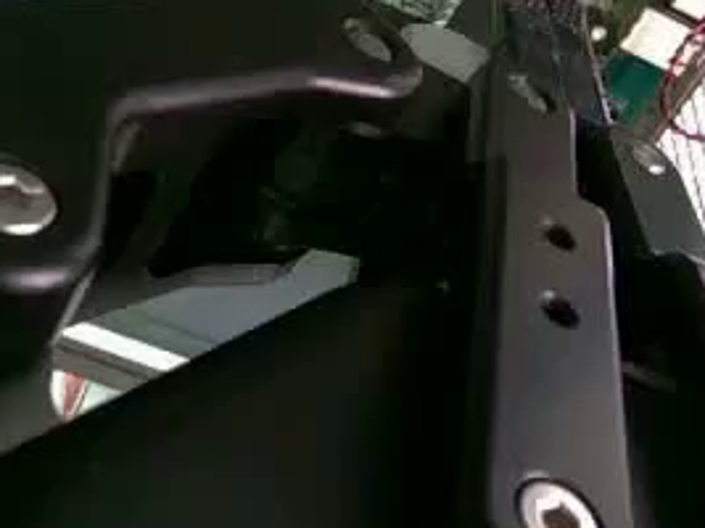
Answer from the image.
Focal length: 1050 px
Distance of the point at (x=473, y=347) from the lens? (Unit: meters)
0.083

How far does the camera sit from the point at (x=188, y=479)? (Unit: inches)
2.8

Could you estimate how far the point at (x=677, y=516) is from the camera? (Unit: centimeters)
8.7

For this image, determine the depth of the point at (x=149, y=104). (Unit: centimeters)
9.3

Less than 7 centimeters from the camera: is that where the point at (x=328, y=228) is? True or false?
False.

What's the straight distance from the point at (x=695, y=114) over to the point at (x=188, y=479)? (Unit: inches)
11.0

